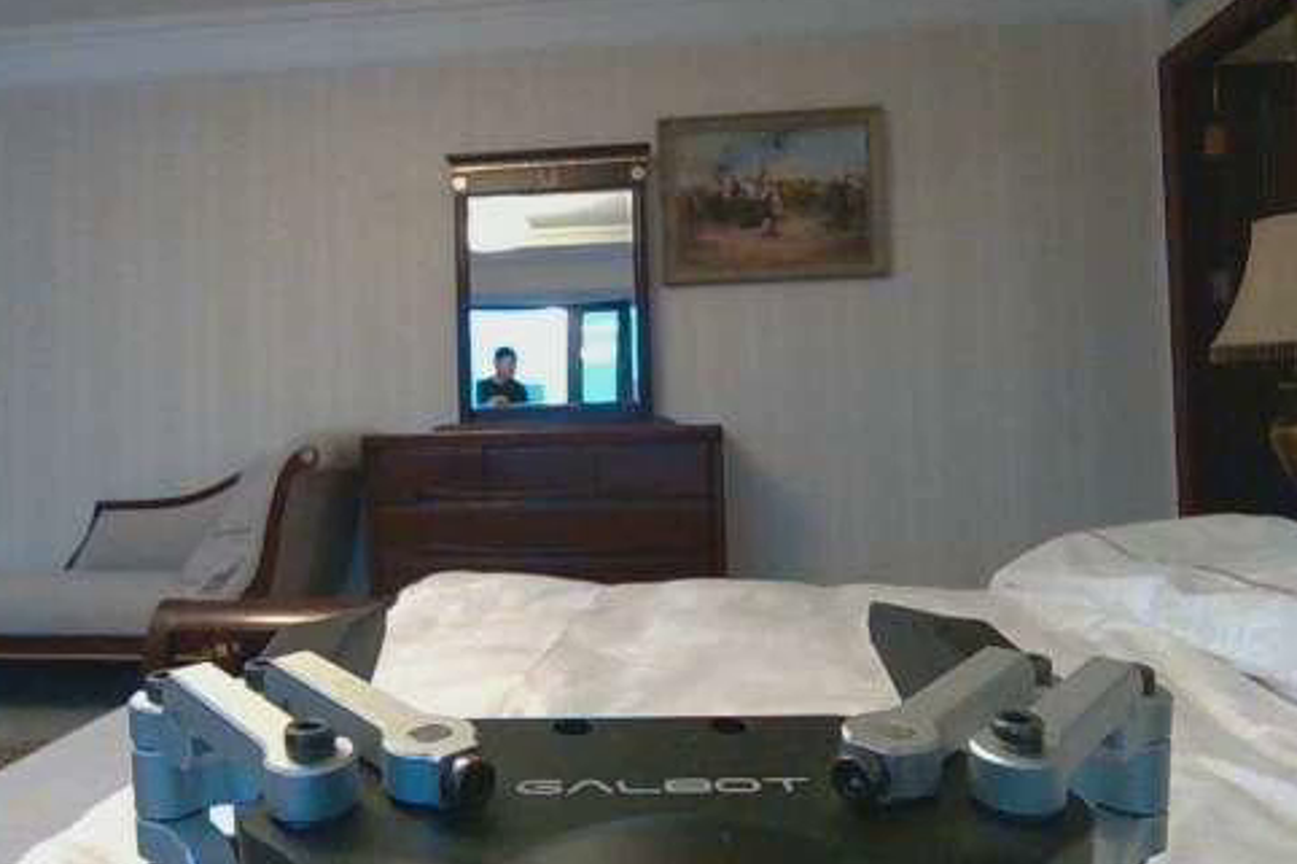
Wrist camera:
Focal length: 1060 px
Question: Camera-to-dark dresser at (596, 501) range, in feet? Number only.
Answer: 11

Question: Does the width of the framed painting at (773, 195) exceed 6ft? Yes or no?
Answer: No

